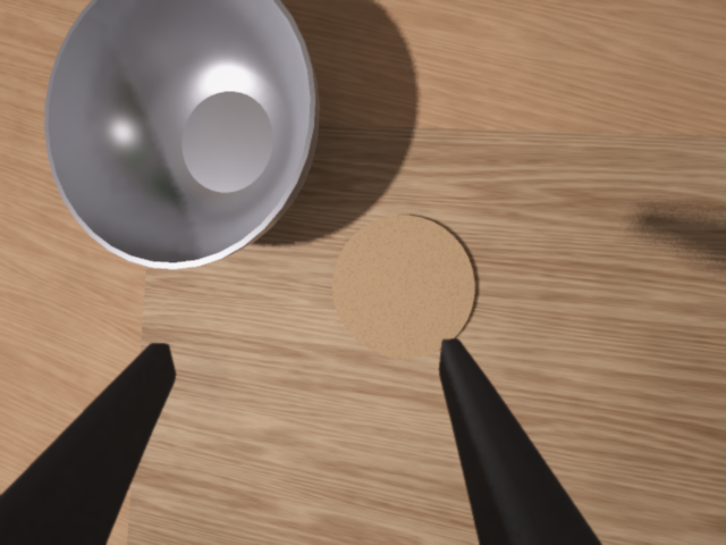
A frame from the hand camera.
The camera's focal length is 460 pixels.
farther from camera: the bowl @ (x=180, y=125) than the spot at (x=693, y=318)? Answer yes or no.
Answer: Yes
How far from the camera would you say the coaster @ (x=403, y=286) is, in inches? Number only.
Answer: 11.9
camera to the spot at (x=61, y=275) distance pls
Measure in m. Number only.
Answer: 0.372
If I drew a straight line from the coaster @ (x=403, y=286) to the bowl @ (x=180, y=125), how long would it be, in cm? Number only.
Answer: 20.1
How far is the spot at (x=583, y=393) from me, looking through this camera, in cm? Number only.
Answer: 28.3
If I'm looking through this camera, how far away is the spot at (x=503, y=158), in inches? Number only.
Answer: 11.4
